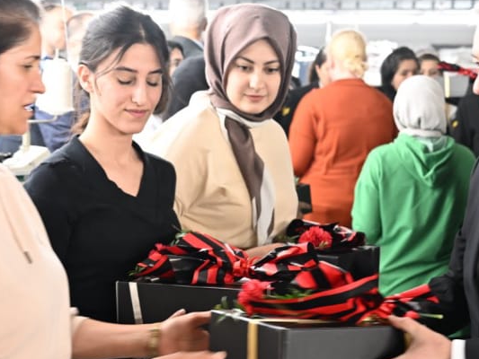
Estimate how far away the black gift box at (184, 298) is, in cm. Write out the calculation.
Endpoints: (116, 301), (234, 301)
True span ≈ 21.9 cm
Span in pixels = 234 − 116 = 118 px
Focal length ≈ 910 px
Distance = focal length × true span / span in pixels = 910 × 21.9 / 118 = 168.9 cm
